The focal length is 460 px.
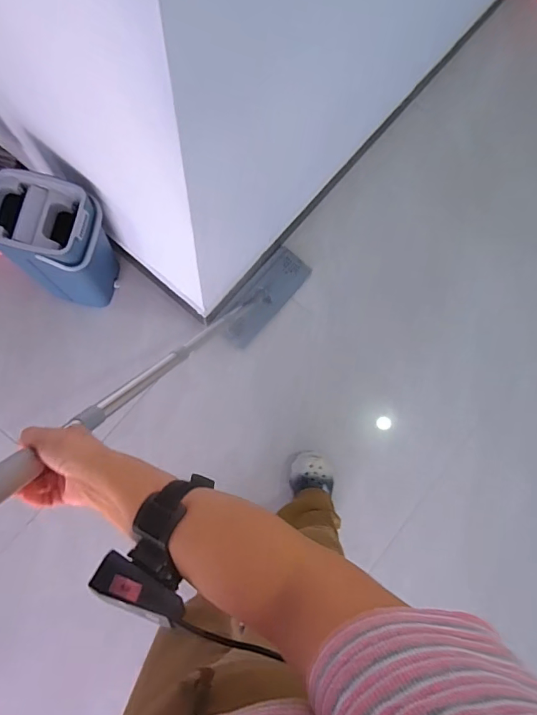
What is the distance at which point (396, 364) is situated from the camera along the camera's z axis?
4.454 ft

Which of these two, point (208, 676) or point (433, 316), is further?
point (433, 316)

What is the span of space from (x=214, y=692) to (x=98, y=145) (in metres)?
1.575

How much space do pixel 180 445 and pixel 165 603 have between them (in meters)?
0.983

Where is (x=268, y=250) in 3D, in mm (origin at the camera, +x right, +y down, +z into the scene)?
(1, -302, 1342)

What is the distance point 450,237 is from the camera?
59.92 inches

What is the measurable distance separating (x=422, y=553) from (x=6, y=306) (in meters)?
1.331

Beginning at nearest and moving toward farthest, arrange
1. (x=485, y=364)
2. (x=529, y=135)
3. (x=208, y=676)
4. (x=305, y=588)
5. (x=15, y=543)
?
(x=305, y=588) → (x=208, y=676) → (x=15, y=543) → (x=485, y=364) → (x=529, y=135)

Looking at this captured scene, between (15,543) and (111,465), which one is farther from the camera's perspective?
(15,543)

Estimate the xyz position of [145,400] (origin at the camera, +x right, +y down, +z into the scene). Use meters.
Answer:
(-0.332, 0.119, 1.257)

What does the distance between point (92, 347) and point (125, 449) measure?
1.066 feet

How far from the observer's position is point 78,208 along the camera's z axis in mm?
1016

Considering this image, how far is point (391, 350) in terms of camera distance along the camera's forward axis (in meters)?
1.364

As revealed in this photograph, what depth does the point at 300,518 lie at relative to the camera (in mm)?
1098

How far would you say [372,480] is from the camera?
4.345ft

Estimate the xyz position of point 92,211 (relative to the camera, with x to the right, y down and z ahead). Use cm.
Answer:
(-38.1, -31.4, 104.5)

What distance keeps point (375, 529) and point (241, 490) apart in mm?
405

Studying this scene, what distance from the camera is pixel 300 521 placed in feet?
3.585

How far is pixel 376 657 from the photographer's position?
8.33 inches

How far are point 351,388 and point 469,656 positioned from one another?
116.3 centimetres

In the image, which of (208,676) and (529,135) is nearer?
(208,676)

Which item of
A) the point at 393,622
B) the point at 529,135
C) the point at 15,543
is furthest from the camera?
the point at 529,135

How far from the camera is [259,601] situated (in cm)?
28.7
